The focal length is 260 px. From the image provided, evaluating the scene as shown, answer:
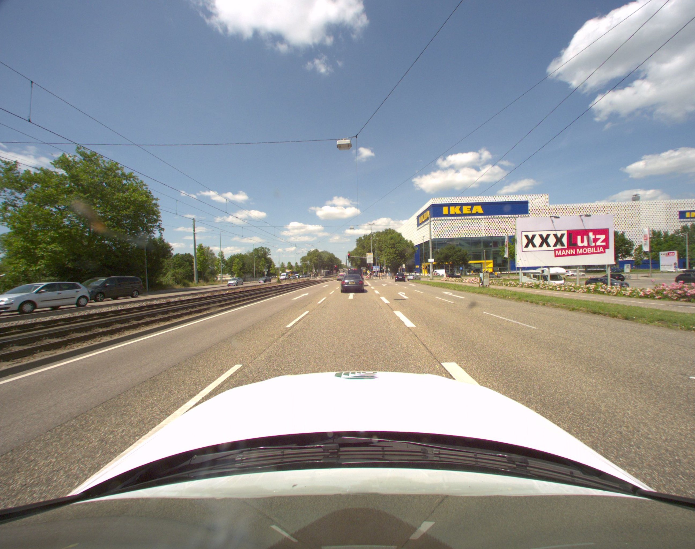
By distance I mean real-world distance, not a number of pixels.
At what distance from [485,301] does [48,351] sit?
15.5 metres

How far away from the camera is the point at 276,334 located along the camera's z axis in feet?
21.3

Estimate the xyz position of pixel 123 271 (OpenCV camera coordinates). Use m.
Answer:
(-26.34, -0.14, 29.97)

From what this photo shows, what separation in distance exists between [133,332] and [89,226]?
1167 inches

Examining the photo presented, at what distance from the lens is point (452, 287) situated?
2295 cm

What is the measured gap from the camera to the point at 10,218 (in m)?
24.2

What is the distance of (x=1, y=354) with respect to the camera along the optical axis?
16.8 ft

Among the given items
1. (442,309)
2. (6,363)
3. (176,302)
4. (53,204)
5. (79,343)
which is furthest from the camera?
(53,204)

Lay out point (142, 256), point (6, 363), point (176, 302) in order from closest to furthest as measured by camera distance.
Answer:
point (6, 363) → point (176, 302) → point (142, 256)

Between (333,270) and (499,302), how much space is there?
5585 cm

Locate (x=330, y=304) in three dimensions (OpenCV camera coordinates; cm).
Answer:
(-109, 154, 1286)

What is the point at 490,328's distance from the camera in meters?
6.90

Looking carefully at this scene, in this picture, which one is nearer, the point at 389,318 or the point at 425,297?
the point at 389,318

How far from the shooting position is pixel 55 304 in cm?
1316

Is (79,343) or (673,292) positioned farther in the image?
(673,292)

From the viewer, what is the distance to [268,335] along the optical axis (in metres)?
6.47

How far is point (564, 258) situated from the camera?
22.2 metres

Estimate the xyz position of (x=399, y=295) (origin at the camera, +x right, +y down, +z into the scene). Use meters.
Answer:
(3.12, 1.48, 17.10)

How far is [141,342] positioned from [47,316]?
30.1 ft

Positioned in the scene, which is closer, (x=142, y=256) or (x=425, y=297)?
(x=425, y=297)

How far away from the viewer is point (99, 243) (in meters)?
29.0

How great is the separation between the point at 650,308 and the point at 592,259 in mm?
17539

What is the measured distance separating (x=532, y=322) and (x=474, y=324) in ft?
5.68
